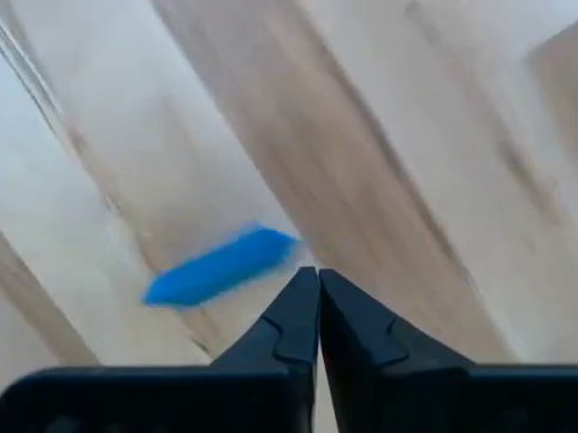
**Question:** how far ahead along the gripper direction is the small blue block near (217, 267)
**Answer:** Looks like 0.028 m.

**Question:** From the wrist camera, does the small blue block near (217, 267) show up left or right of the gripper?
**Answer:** For the small blue block near (217, 267), it's left.

